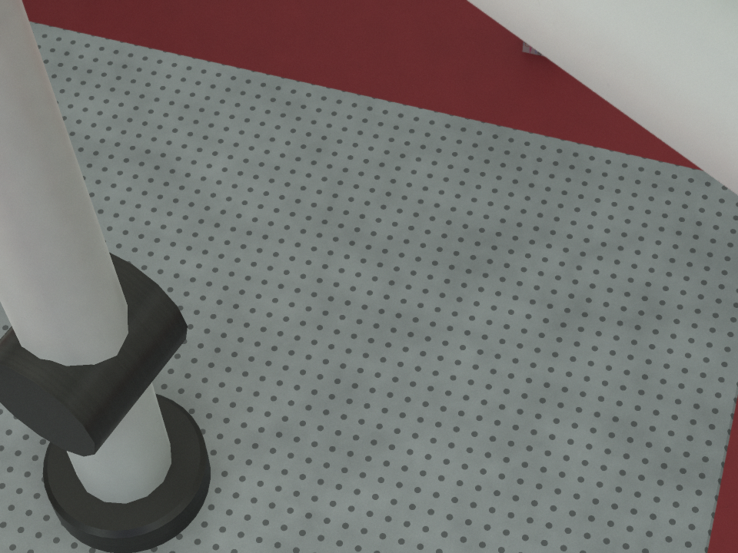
- Measured from the camera, is the point at (71, 474) farther than the point at (574, 173)?
= nope
- Between the point at (185, 435) and the point at (231, 154), which is at greater depth?
= point at (231, 154)
- How far apart are the point at (374, 445) and the point at (71, 474) in real space, point to point, in centimetres? Number only.
= 22
- what is distance between the point at (294, 410) and the point at (185, 435)
Measure in centimetres. Number only.
= 9
